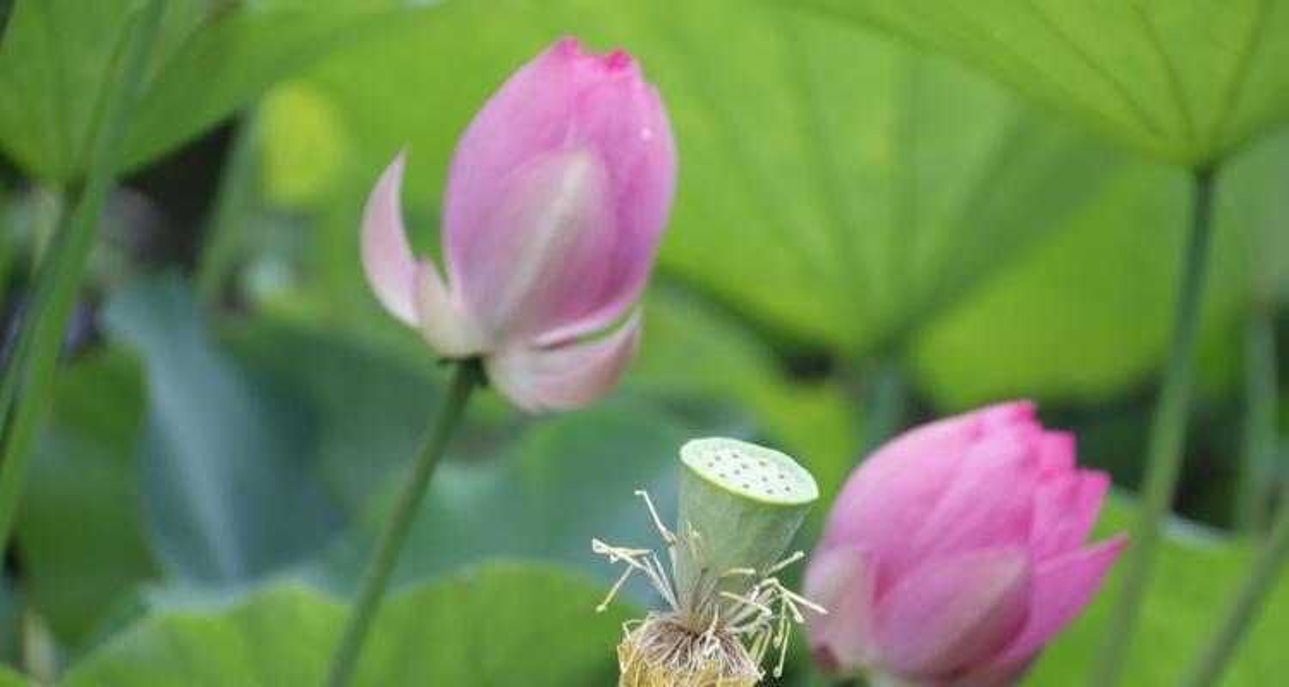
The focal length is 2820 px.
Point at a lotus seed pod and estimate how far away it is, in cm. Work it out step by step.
Location: (734, 516)
Edges: (695, 608), (763, 447)
Span in the image = sqrt((763 - 695)**2 + (608 - 447)**2) = 175 px
True span ~ 4.8 cm
Distance = focal length * true span / span in the image = 2820 * 4.8 / 175 = 77.3 cm
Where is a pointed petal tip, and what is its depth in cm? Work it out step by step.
Location: (389, 246)
Edges: (394, 158), (396, 316)
Span in the image = sqrt((396 - 394)**2 + (316 - 158)**2) = 158 px
True span ~ 5.4 cm
Distance = focal length * true span / span in the image = 2820 * 5.4 / 158 = 96.4 cm
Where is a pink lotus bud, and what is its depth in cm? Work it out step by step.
Location: (538, 231)
Edges: (490, 378), (617, 52)
Span in the image = sqrt((617 - 490)**2 + (378 - 52)**2) = 350 px
True span ~ 11.6 cm
Distance = focal length * true span / span in the image = 2820 * 11.6 / 350 = 93.5 cm
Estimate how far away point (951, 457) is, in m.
0.944
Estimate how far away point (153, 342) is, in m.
1.398
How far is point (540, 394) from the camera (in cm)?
95.6
